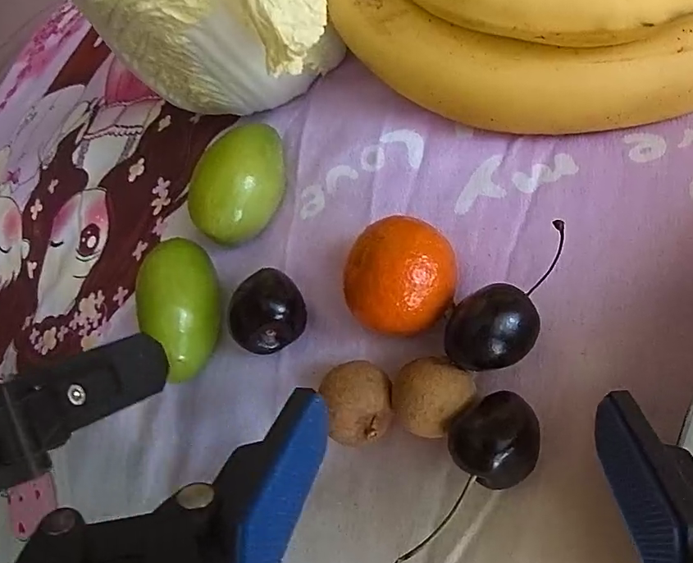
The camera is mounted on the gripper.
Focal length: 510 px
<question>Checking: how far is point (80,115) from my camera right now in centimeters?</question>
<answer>30.4</answer>
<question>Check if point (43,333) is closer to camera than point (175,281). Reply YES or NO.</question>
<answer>NO.</answer>
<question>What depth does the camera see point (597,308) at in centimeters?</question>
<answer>13.6</answer>
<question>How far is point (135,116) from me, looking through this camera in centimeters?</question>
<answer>27.2</answer>
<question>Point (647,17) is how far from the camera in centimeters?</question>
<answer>11.3</answer>
